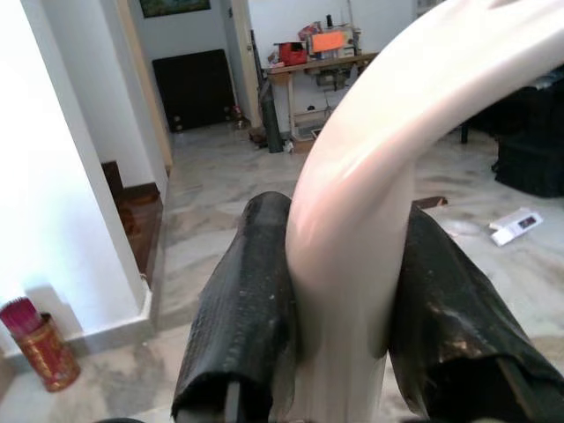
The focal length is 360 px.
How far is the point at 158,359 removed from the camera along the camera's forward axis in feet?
3.711

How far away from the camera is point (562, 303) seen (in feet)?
3.660

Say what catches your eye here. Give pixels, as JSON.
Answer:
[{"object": "dustpan handle", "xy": [370, 176]}]

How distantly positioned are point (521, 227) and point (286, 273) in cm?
171.8

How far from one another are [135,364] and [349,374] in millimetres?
1246

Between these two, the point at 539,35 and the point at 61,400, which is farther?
the point at 61,400

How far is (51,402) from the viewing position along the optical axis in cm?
103.2

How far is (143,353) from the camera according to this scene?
45.63 inches

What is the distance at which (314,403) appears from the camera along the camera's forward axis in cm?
8.1

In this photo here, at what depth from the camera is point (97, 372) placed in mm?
1114

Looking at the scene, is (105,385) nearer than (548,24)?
No

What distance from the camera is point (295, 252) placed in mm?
61

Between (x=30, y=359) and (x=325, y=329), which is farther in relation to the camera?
(x=30, y=359)

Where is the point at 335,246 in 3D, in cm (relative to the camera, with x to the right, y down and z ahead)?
(0.8, 0.6, 5.8)

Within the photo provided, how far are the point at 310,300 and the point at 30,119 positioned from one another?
112.9 cm

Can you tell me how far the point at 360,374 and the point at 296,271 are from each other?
32 millimetres

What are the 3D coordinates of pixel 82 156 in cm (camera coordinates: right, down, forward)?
(-57.2, -14.8, 100.0)

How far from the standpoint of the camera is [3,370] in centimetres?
110.4
